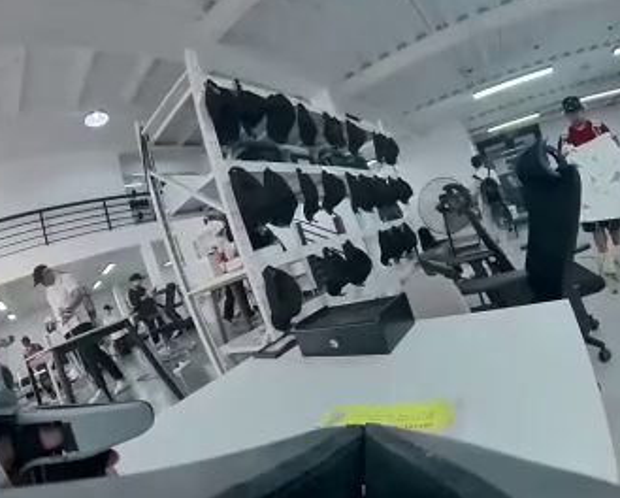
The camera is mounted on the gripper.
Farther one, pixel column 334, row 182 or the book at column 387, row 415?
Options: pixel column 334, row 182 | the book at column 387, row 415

pixel column 334, row 182

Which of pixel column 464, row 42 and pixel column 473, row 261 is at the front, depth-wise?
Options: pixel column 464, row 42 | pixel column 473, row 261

pixel column 473, row 261

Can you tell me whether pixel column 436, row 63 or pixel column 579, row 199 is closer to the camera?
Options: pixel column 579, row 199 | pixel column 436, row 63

pixel column 579, row 199

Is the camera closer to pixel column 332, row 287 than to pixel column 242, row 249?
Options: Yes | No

No

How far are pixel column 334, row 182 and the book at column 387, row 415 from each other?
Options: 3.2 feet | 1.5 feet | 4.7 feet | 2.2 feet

4.7 feet

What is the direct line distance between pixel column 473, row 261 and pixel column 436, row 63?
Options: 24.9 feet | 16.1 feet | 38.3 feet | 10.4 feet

10.4 feet

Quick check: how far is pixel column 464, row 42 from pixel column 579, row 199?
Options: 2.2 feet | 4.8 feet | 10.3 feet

10.3 feet

